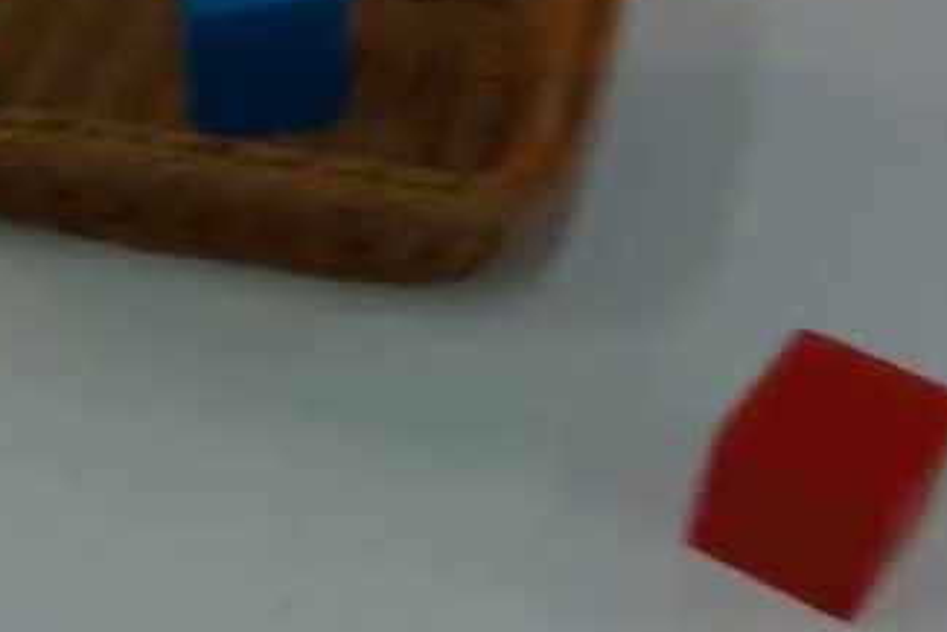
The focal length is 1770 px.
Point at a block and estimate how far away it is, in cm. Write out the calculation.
Location: (831, 452)
Edge pixels: (764, 582), (876, 358)
Apparent size = √((876 − 764)² + (582 − 358)²) = 250 px
Physical size ≈ 6.5 cm
Distance = focal length × physical size / apparent size = 1770 × 6.5 / 250 = 46.0 cm
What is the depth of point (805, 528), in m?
0.455
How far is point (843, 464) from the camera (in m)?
0.443
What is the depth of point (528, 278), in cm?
56.2
